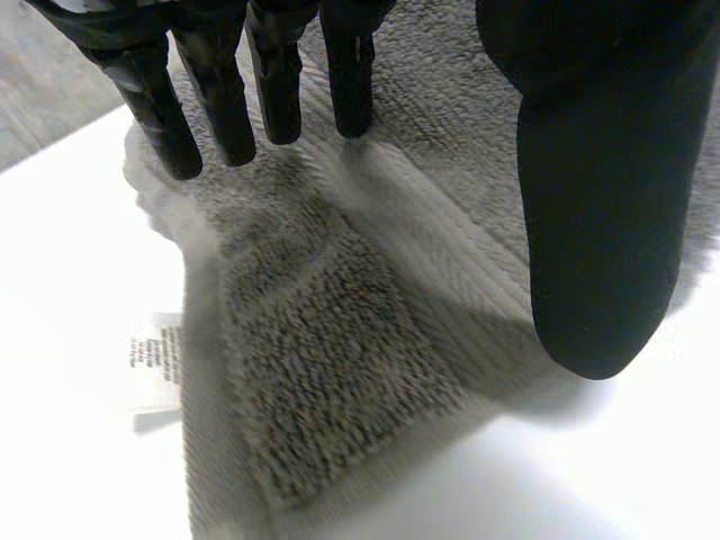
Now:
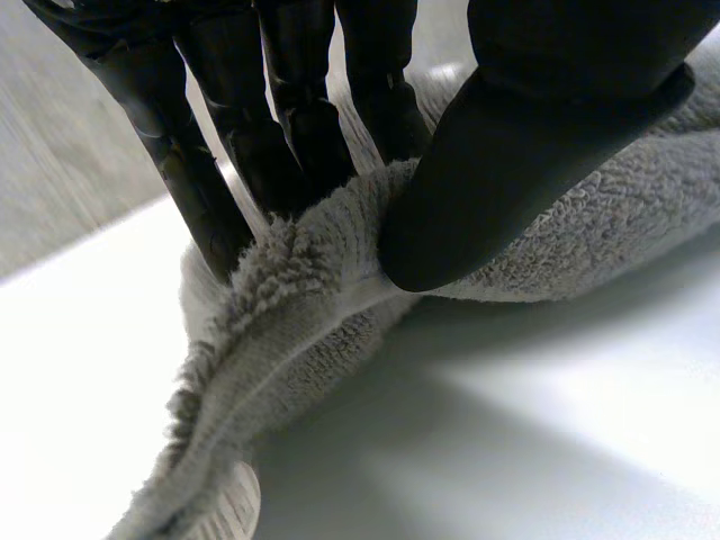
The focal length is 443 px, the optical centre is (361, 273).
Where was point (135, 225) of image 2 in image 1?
[81, 144]
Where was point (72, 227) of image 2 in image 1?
[9, 143]
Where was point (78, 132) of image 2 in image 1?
[1, 37]
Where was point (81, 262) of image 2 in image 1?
[27, 182]
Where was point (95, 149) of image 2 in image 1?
[24, 58]
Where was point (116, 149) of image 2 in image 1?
[49, 60]
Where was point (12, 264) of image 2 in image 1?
out of view
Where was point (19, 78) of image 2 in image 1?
out of view
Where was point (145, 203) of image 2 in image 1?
[89, 121]
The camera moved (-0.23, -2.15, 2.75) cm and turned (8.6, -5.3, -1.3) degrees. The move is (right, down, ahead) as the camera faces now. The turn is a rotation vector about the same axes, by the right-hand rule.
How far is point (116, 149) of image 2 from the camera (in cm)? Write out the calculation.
In image 1: (49, 60)
Lens distortion: small
Without the rotation = (49, 60) rotated by (-8.6, 5.3, 1.3) degrees = (125, 140)
Shift in x = 125 - 116 = 9 px, too small to triangulate
Depth ≈ 64.3 cm
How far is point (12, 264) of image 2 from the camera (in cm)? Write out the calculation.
In image 1: out of view, so can't triangulate
Depth ≈ 57.5 cm
